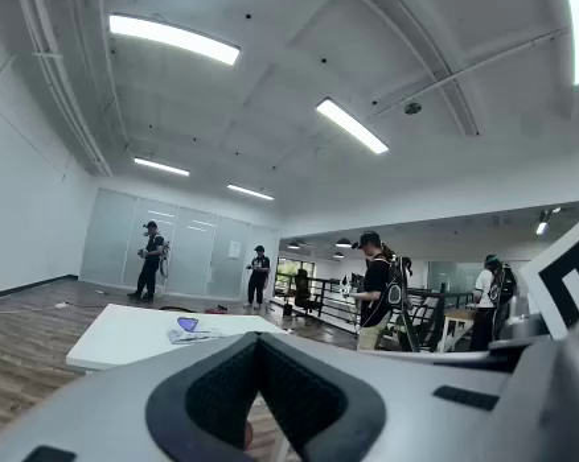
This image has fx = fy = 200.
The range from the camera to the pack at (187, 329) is 67 cm.
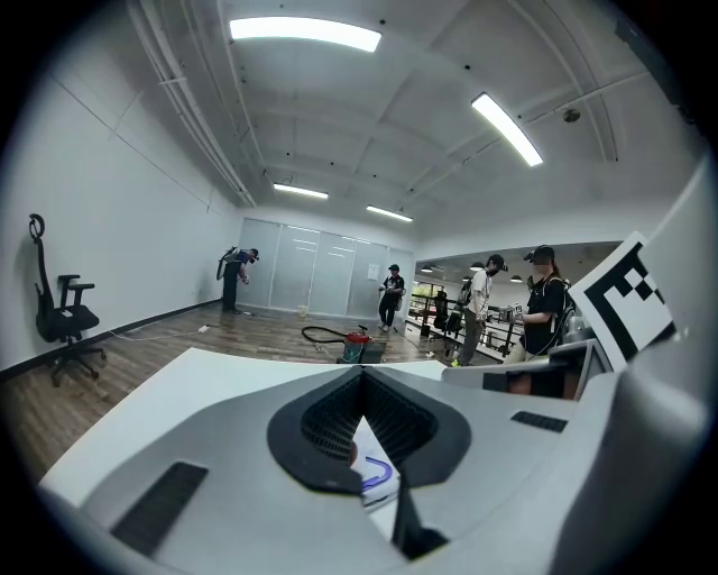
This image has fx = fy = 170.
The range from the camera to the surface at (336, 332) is 309 cm.
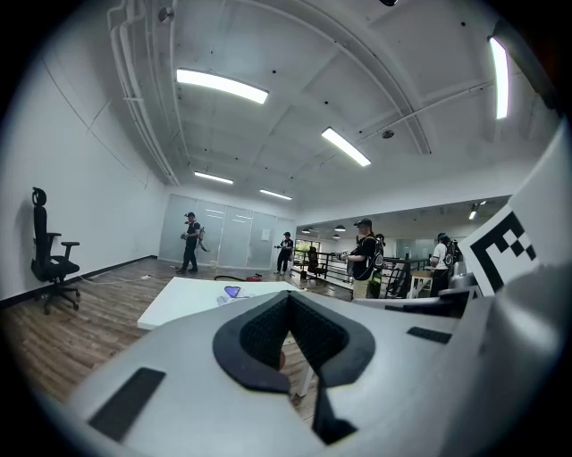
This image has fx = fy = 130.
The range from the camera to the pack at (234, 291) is 66 cm.
